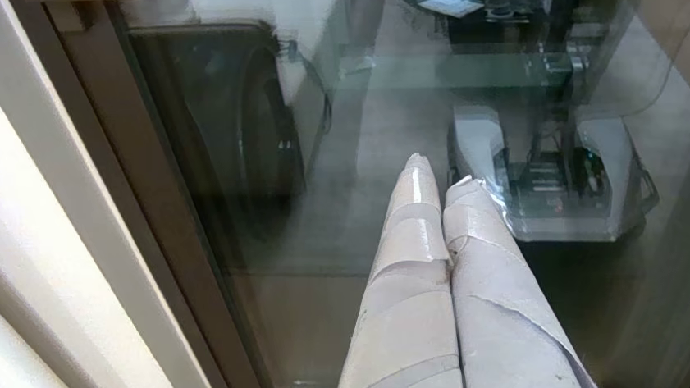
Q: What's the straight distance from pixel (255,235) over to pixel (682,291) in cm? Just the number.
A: 66.6
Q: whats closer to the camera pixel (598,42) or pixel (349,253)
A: pixel (598,42)
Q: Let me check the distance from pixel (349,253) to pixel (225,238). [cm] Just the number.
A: 18.8
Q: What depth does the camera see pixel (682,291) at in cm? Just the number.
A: 77.2
